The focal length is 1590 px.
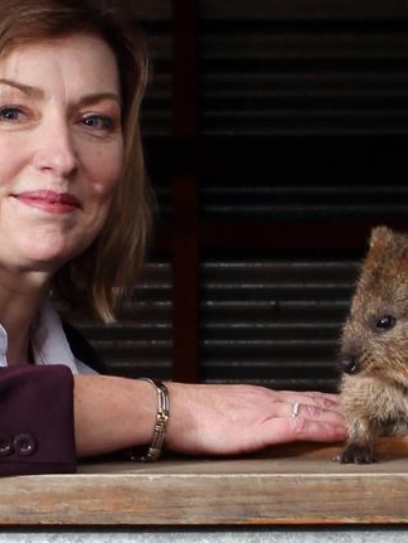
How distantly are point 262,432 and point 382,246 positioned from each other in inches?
28.2

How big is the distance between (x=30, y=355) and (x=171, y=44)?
4.71 metres

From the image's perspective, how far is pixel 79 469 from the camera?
7.60ft

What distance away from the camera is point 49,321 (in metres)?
3.32

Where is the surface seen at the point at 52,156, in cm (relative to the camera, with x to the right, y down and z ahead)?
(-27, -20, 281)

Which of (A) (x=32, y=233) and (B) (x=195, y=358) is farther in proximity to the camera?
(B) (x=195, y=358)

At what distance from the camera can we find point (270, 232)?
7.84 meters

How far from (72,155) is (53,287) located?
0.82 m

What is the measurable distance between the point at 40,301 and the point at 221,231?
4597 mm

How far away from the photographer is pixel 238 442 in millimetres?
2509

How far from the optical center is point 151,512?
2.08 meters

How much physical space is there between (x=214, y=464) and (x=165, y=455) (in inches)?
8.2

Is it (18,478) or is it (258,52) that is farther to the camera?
(258,52)

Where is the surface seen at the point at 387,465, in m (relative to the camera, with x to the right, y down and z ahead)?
(0.28, 0.30, 2.47)

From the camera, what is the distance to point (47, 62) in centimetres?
288

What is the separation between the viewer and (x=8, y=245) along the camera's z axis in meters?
2.88

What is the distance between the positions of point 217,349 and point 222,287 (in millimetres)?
305

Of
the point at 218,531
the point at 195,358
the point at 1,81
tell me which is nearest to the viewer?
the point at 218,531

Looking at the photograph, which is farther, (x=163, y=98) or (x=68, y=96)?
(x=163, y=98)

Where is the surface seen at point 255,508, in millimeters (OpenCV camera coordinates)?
(66, 305, 2081)

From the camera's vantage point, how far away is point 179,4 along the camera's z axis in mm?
7651

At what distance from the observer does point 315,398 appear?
9.12 feet

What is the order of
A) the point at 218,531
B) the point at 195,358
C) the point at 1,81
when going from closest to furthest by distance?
the point at 218,531 < the point at 1,81 < the point at 195,358
